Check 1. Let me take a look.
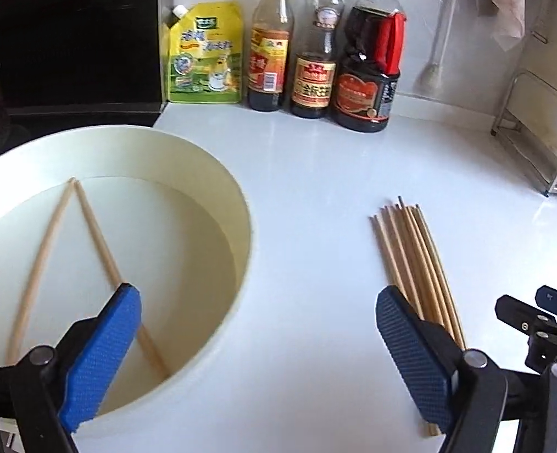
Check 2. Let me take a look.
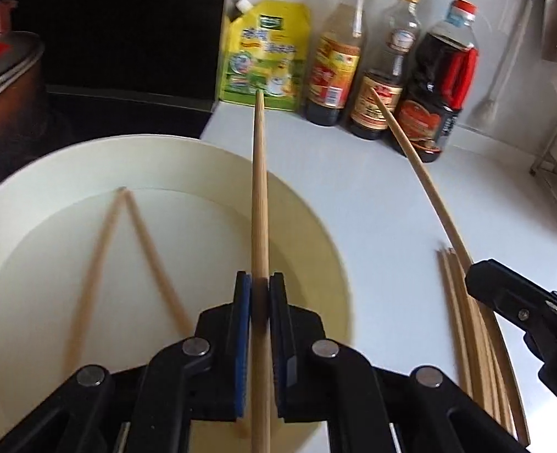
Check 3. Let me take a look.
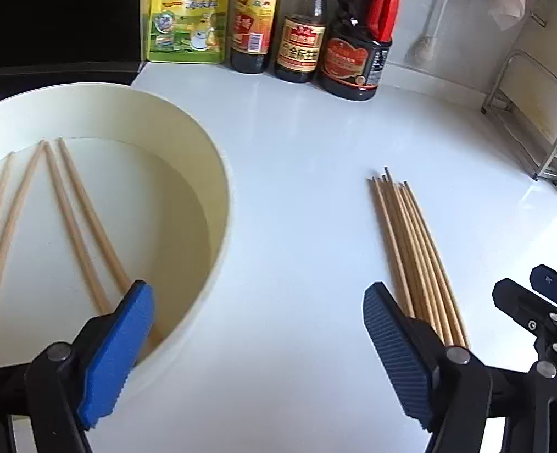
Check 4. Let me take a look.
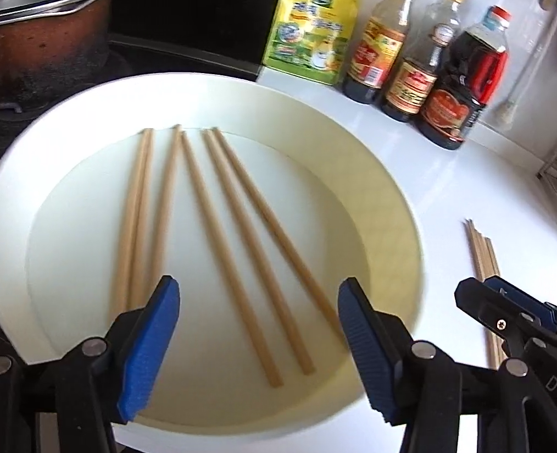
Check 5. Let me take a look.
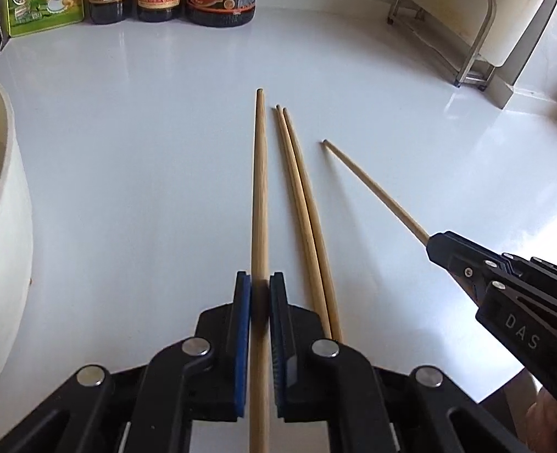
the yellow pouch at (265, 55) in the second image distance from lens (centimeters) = 47.5
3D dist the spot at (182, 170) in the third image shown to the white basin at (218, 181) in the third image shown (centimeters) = 7.0
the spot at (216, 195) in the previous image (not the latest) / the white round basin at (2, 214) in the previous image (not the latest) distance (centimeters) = 16.5
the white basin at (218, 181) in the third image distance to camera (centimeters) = 22.0
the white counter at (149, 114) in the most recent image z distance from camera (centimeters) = 27.2
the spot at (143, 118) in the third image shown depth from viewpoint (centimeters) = 26.9
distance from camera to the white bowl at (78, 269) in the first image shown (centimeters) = 23.9
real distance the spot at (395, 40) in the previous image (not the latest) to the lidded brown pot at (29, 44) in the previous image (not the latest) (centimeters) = 47.2
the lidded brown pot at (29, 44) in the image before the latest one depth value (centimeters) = 18.3
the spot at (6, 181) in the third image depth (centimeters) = 22.9
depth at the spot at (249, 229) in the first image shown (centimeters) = 22.1
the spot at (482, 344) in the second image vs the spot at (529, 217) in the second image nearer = spot at (482, 344) in the second image
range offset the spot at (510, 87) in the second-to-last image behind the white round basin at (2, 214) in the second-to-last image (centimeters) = 35.1
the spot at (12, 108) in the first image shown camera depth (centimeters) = 47.4
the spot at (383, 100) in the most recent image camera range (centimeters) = 35.8
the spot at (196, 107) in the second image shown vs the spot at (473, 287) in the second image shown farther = spot at (196, 107) in the second image shown
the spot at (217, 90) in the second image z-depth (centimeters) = 48.3
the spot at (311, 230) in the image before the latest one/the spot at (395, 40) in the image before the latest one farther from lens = spot at (395, 40) in the image before the latest one
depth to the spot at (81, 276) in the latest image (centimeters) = 18.3
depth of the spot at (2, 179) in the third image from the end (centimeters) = 23.0
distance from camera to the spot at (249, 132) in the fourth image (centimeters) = 32.3
